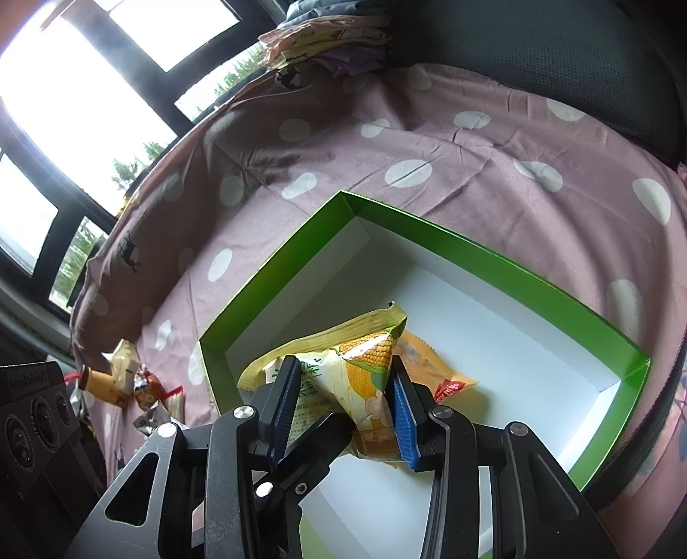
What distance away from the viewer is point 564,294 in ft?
0.32

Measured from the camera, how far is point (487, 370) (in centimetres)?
16.2

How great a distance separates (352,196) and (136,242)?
592 mm

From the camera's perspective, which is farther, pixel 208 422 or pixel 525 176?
pixel 208 422

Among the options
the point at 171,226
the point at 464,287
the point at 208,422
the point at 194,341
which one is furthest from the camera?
the point at 171,226

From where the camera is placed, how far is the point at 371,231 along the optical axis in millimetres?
260

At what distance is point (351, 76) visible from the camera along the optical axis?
456mm

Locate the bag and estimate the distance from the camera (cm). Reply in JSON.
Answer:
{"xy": [364, 374], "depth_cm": 10.1}

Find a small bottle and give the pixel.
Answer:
(100,382)

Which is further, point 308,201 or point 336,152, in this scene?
point 336,152

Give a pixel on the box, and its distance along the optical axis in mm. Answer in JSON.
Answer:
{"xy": [472, 253], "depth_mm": 145}

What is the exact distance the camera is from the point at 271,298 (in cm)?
25.0

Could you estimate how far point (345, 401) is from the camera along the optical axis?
0.10 m

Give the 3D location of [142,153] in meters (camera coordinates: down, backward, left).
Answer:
(-0.683, -0.881, 0.968)

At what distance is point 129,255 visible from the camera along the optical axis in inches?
19.92

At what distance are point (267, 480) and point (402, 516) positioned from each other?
0.13m

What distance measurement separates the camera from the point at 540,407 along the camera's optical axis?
128 mm

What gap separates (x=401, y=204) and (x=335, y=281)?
124 millimetres

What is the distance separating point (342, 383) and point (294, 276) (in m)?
0.17

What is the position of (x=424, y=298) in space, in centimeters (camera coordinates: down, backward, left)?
(0.4, -21.6, -7.0)

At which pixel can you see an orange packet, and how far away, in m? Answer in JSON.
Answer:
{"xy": [437, 370], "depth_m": 0.165}
